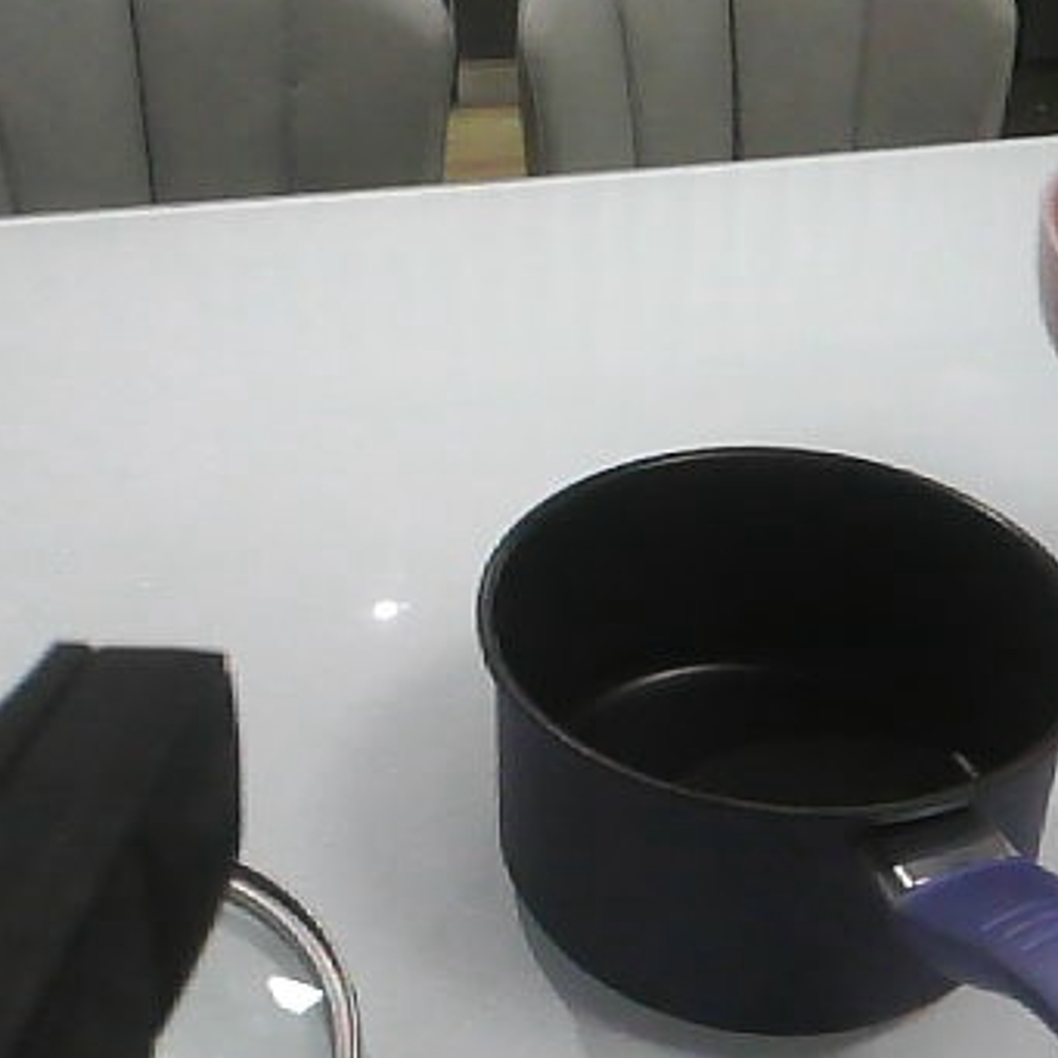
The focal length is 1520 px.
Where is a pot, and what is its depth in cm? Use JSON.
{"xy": [795, 674], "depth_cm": 51.3}
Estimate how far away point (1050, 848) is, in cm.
45.7
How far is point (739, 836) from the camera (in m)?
0.355
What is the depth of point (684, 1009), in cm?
39.4
